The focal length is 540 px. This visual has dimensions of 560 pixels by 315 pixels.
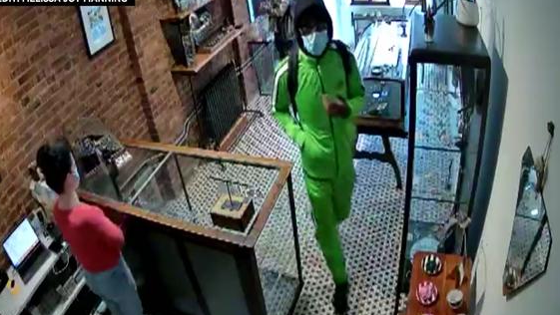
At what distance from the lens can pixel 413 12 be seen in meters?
2.75

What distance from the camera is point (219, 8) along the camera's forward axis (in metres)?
5.37

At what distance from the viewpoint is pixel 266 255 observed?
11.0ft

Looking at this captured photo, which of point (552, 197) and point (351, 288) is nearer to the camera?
point (552, 197)

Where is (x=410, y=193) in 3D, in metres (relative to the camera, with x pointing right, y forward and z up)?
(0.66, 2.76, -0.18)

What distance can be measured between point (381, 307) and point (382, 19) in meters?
3.86

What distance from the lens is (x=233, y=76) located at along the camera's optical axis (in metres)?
5.54

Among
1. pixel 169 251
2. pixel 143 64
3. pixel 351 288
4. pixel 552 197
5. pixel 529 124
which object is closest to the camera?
pixel 552 197

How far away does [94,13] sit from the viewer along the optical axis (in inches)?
148

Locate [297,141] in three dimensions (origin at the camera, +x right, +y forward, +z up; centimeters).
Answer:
(10, 303, 9)

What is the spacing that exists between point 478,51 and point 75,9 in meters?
2.63

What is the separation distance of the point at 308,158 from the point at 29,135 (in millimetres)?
1701

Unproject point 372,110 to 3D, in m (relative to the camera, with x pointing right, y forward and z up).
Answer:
(0.71, 4.17, 0.36)

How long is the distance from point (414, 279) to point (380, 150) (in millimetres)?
2276

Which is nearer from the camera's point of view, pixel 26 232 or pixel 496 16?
pixel 496 16

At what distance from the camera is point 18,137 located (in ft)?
10.5

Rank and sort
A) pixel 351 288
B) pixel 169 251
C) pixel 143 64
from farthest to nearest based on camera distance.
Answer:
pixel 143 64, pixel 351 288, pixel 169 251

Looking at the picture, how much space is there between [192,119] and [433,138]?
104 inches

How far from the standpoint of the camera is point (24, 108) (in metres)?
3.23

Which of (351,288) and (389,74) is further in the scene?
(389,74)

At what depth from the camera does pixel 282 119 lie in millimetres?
3061

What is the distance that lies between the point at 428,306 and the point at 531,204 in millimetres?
1099

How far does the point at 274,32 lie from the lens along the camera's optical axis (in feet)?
19.6
